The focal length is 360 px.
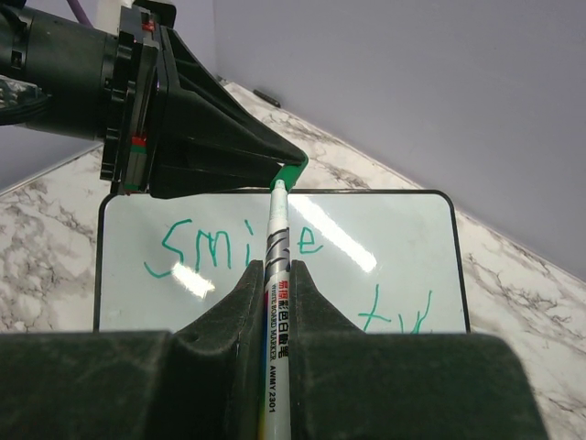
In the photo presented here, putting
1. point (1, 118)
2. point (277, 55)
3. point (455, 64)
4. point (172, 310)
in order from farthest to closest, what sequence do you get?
point (277, 55), point (455, 64), point (172, 310), point (1, 118)

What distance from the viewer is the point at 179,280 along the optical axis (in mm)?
378

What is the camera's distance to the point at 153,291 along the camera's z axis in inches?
14.57

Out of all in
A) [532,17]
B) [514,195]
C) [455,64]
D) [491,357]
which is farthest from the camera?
[514,195]

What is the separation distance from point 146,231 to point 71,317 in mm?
198

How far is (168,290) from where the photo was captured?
14.71 inches

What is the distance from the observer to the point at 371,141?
2.380 feet

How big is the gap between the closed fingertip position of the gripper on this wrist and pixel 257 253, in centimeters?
25.4

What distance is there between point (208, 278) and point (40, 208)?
1.224ft

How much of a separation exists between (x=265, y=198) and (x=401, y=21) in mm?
376

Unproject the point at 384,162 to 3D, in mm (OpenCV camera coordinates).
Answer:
(181, -121, 735)

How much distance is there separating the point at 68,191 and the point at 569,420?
80.5cm

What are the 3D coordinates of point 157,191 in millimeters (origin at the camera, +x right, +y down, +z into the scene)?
(-73, -16, 191)

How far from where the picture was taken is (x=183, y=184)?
193 millimetres

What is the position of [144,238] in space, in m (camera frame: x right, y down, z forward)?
(-0.160, 0.018, 0.379)

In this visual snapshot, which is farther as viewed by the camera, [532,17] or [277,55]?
[277,55]

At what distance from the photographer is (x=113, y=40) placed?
7.02 inches

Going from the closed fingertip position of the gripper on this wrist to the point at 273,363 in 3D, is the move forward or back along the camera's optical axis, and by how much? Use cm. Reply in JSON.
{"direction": "back", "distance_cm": 4.8}

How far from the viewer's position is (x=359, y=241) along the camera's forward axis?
0.43 meters

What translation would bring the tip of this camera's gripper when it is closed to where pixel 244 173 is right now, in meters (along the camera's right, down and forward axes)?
(-0.022, -0.047, 0.052)

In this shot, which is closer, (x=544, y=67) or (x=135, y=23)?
(x=135, y=23)

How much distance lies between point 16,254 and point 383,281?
0.52 meters

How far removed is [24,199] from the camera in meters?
0.58

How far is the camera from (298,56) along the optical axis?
0.72 meters

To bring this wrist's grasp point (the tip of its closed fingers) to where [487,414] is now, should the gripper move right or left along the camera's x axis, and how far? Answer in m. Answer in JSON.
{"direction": "right", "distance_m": 0.023}

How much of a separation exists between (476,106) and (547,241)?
0.27 m

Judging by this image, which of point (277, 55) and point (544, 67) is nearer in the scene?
point (544, 67)
